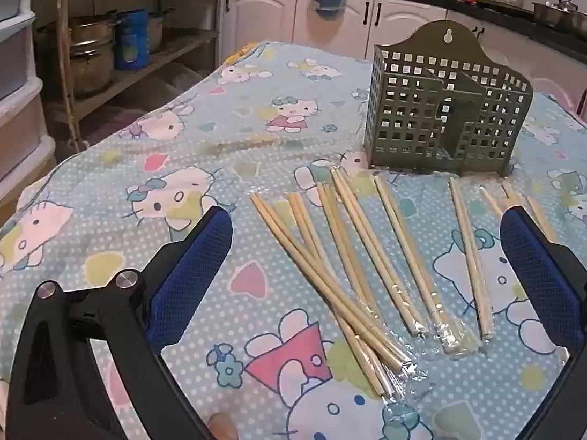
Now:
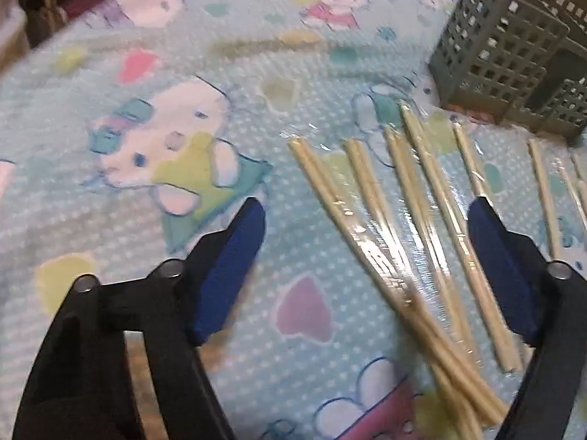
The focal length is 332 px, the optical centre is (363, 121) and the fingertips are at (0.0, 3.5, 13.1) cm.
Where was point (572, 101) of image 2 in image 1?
[481, 138]
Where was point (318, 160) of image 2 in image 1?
[267, 204]
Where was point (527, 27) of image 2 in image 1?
[407, 92]
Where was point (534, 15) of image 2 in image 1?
[413, 80]
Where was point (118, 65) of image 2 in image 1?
[142, 161]
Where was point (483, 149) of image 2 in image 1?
[399, 189]
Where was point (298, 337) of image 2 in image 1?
[243, 294]
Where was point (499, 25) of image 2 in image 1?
[387, 97]
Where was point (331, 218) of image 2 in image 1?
[272, 233]
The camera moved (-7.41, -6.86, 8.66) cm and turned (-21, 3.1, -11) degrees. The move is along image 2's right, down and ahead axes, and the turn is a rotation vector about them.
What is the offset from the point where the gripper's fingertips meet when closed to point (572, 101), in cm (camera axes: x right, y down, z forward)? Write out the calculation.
Match in image 1: (481, 138)
Lens distortion: too large to triangulate
Depth by eye ≈ 26.5 cm
Right of the camera ≈ 19.4 cm
Down from the camera ≈ -1.9 cm
From the fingertips = (right, down, depth) − fingertips = (19.4, -1.9, 26.5) − (0.0, 3.5, 13.1) = (19.4, -5.4, 13.4) cm
If I closed now, would that point be between the fingertips? no
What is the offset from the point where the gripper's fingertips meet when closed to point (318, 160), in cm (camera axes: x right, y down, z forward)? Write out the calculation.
Match in image 1: (267, 204)
Lens distortion: small
Without the rotation = (267, 204) rotated by (21, -3.1, 11) degrees = (246, 60)
Disparity in y = 60 − 160 = -100 px
Pixels from centre = 60 − 121 = -61 px
Depth = (focal length × move down − pixels from centre × move ahead) / disparity = (332 × (-6.86) − (-61) × 8.66) / (-100) = (-2277.52 − (-528.26)) / (-100) = -1749.26 / (-100) = 17.5 cm
Right of the camera = (x − centre x) × depth / focal length = (318 − 363) × 17.5 / 332 = -2.4 cm
Down from the camera = (y − centre y) × depth / focal length = (160 − 121) × 17.5 / 332 = 2.1 cm
From the fingertips = (right, down, depth) − fingertips = (-2.4, 2.1, 17.5) − (0.0, 3.5, 13.1) = (-2.4, -1.4, 4.4) cm
If I closed now, would that point be between the fingertips? no
